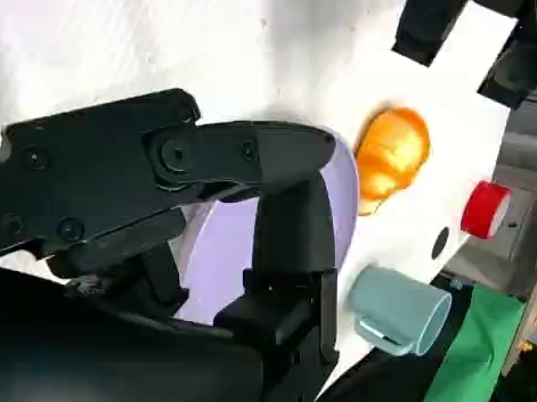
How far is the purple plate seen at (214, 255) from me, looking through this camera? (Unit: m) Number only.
0.307
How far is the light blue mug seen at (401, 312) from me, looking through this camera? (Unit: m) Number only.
0.482
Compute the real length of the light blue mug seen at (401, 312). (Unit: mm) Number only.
120
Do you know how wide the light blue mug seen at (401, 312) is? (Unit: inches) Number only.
3.4
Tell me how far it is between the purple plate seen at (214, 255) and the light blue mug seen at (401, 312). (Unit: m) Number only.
0.258
